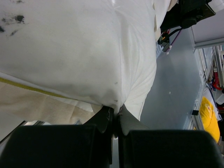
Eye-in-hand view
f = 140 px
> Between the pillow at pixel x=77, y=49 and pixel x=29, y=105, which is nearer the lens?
the pillow at pixel x=77, y=49
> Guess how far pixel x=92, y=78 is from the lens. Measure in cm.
11.3 centimetres
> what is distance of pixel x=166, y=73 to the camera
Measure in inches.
18.5 inches
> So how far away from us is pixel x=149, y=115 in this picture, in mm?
394 millimetres
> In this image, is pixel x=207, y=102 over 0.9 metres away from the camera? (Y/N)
Y
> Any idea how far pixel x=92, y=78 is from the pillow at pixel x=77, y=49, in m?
0.026 metres
